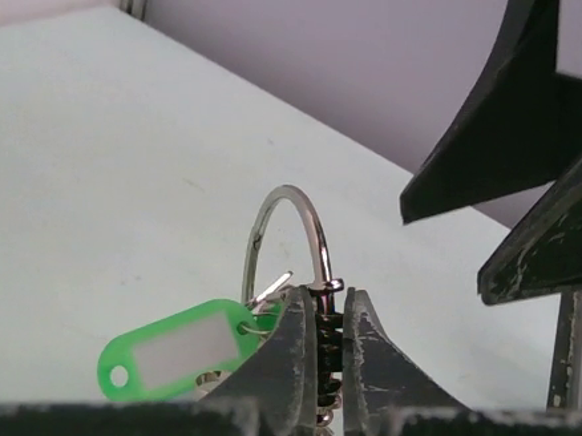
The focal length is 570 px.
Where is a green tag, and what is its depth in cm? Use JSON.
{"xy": [166, 370], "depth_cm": 17.4}
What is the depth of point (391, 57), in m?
0.736
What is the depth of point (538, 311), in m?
0.614
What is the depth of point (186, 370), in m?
0.176
